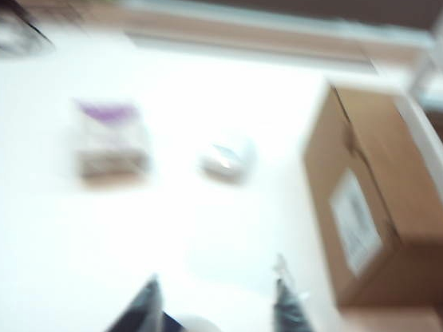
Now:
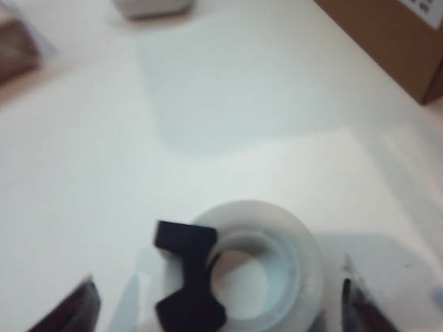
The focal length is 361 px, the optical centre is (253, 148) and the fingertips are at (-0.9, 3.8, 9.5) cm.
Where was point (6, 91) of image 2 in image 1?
[114, 180]
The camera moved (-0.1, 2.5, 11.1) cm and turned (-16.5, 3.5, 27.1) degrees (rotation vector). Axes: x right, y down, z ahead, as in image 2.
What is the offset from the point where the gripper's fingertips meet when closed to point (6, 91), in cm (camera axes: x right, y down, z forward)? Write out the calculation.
In image 1: (114, 180)
Lens distortion: small
Corrected for the turn = (114, 180) rotated by (16.5, -3.5, -27.1) degrees = (96, 145)
Parallax in x = 96 − 6 = 90 px
Pixels from centre = 96 − 253 = -157 px
Depth = (focal length × move right − pixels from centre × move ahead) ÷ parallax = (361 × (-0.1) − (-157) × 11.1) ÷ 90 = (-36.1 − (-1742.7)) ÷ 90 = 1706.6 ÷ 90 = 19.0 cm
Right of the camera = (x − centre x) × depth ÷ focal length = (6 − 253) × 19.0 ÷ 361 = -13.0 cm
Down from the camera = (y − centre y) × depth ÷ focal length = (91 − 148) × 19.0 ÷ 361 = -3.0 cm
Offset = (right, down, depth) − fingertips = (-13.0, -3.0, 19.0) − (-0.9, 3.8, 9.5) = (-12.1, -6.8, 9.5) cm
Would the fingertips close on that exact spot? no
